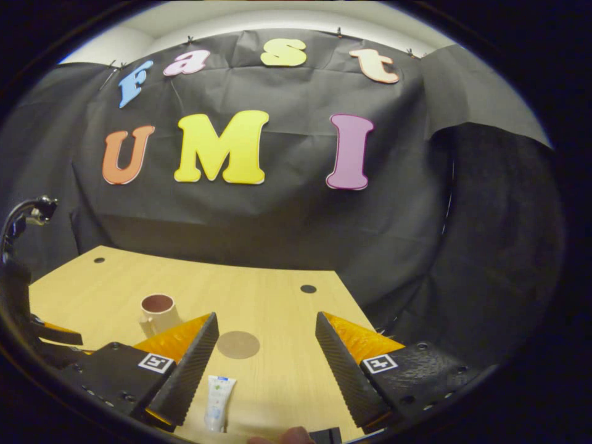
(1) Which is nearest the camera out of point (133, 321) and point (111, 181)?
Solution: point (133, 321)
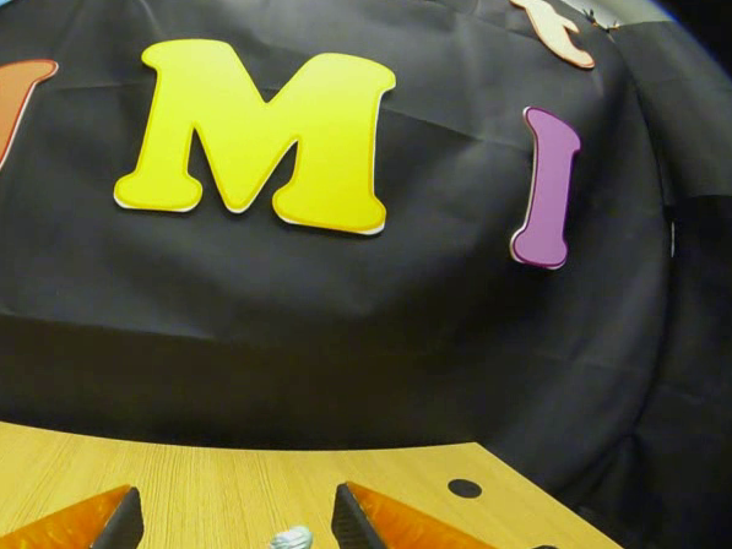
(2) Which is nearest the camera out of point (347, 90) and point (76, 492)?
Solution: point (76, 492)
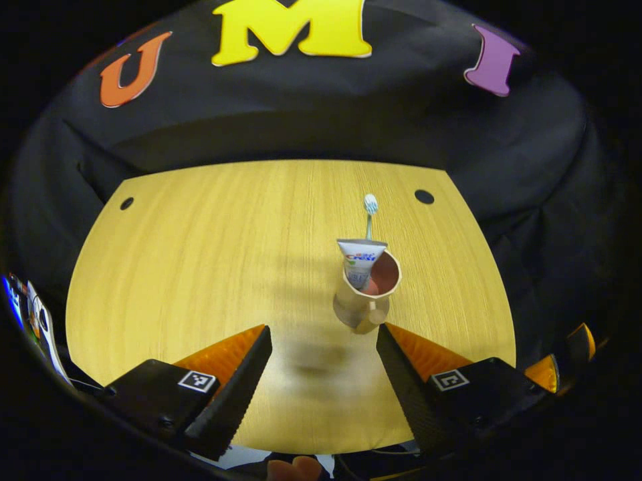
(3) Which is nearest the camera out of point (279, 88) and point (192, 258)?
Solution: point (279, 88)
